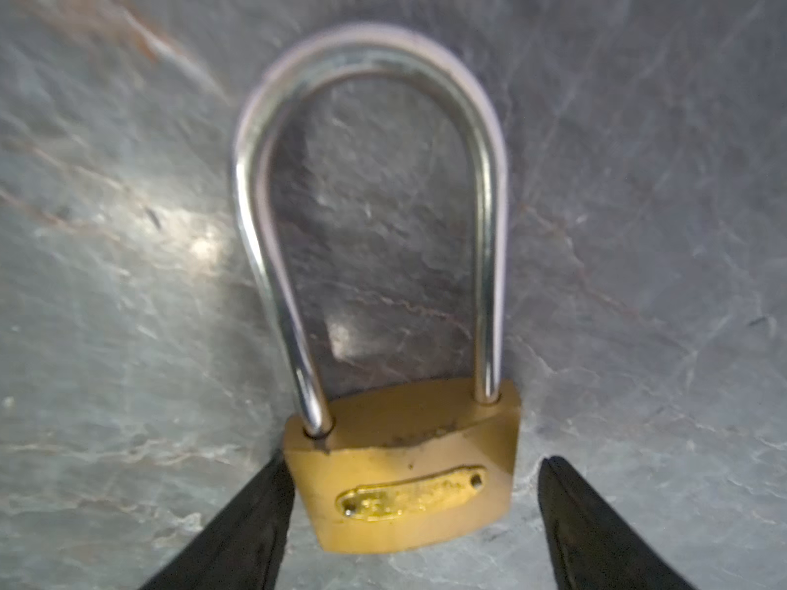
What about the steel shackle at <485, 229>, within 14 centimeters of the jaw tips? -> Yes.
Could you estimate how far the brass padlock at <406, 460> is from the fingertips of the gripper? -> Estimated at 22 millimeters.
